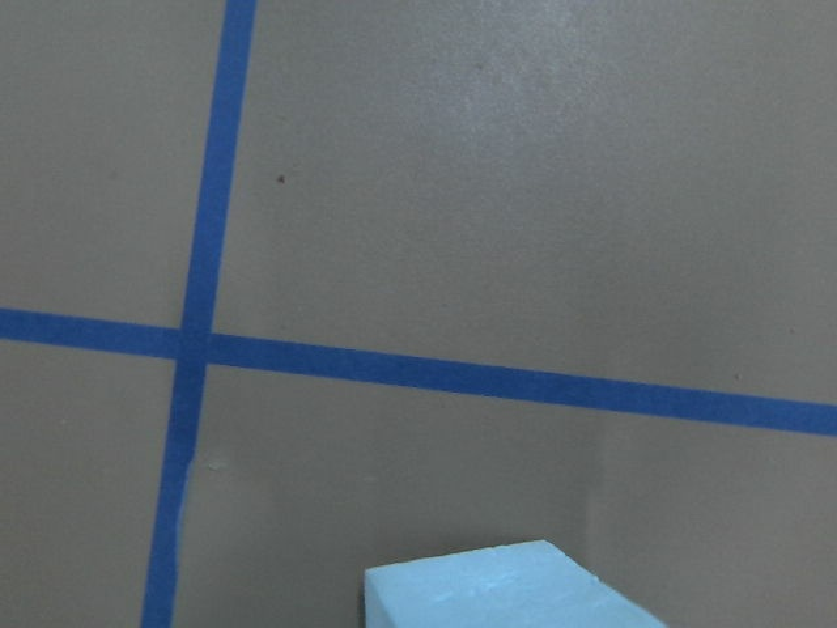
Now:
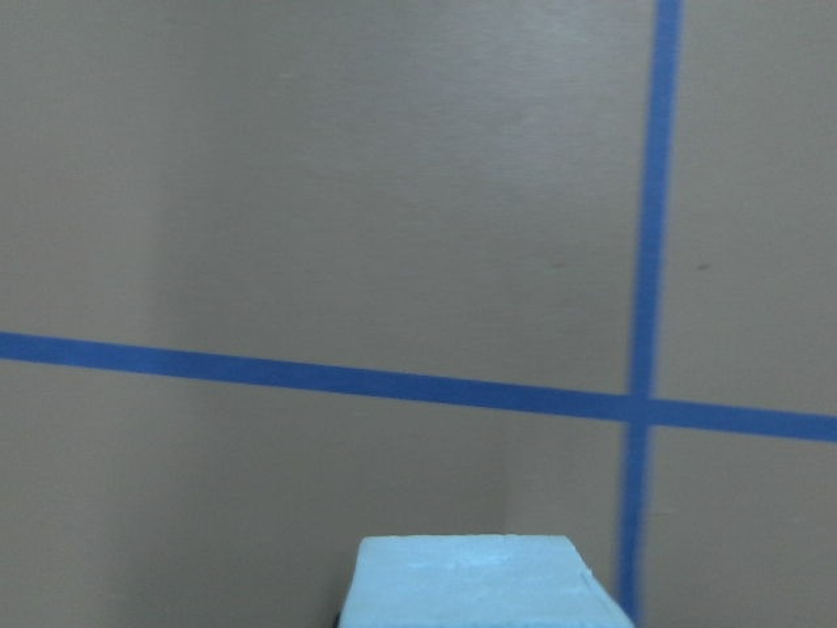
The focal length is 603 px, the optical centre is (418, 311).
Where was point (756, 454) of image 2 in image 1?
[384, 402]
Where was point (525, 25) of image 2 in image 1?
out of view
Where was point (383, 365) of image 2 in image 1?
out of view
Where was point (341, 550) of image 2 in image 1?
out of view
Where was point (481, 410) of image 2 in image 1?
[62, 348]
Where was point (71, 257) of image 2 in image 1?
out of view
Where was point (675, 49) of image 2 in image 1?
out of view
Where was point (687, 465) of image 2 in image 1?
[301, 413]
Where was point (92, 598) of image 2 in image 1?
out of view
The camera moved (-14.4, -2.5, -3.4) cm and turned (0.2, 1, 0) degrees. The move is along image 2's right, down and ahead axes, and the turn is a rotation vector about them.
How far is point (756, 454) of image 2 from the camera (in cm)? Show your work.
Same point in image 1: (384, 402)
Lens distortion: small
With the camera's turn undone = (384, 402) rotated by (-0.2, -1, 0) degrees = (373, 404)
Disparity in x = 373 - 756 = -383 px
Pixels from centre = 373 - 418 = -45 px
Depth = (focal length · move right - pixels from centre · move ahead) / disparity = (603 · (-14.4) - (-45) · (-3.4)) / (-383) = (-8683.2 - 153) / (-383) = -8836.2 / (-383) = 23.1 cm
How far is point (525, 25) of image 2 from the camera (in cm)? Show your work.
Same point in image 1: out of view, so can't triangulate
Depth ≈ 23.2 cm
